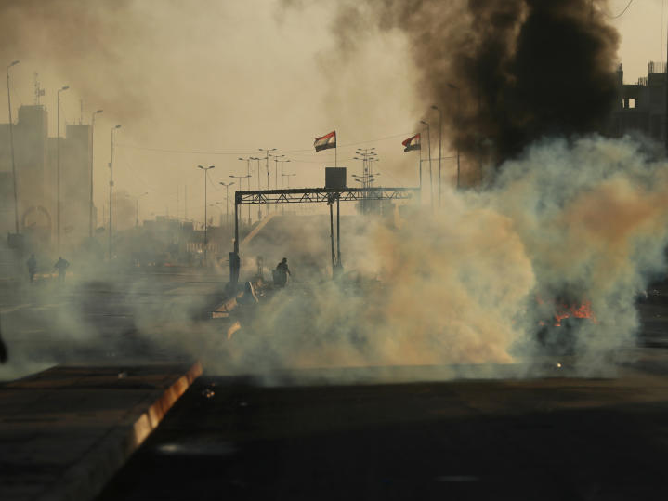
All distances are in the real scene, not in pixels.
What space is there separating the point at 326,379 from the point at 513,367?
3.01 m

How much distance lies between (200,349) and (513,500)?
13458mm

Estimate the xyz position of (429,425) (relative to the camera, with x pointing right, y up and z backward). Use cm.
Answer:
(88, -160, -1066)

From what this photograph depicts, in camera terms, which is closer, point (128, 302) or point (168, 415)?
point (168, 415)

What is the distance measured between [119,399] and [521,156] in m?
22.8

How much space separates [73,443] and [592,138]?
23.8 metres

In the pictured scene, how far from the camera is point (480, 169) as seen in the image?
1430 inches

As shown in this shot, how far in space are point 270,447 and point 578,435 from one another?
266 centimetres

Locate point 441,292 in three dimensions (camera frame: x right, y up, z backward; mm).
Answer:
(1886, -733, -20350)

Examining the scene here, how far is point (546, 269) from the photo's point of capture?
21196 millimetres

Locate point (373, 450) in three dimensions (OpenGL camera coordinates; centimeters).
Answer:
(31, -159, -919)

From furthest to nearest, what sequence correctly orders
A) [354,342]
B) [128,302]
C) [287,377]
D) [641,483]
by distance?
[128,302] > [354,342] > [287,377] > [641,483]

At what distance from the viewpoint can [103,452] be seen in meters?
8.22

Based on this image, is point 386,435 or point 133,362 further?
point 133,362

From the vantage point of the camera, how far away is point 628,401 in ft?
41.1

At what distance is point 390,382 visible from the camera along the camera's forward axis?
14.7 metres

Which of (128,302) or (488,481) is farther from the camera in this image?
(128,302)

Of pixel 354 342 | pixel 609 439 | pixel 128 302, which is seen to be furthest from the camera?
pixel 128 302

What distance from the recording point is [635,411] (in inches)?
458

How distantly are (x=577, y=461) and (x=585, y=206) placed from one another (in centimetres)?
1341

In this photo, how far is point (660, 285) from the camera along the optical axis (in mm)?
49471

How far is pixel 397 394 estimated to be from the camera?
13.3 metres

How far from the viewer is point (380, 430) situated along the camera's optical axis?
10324 mm
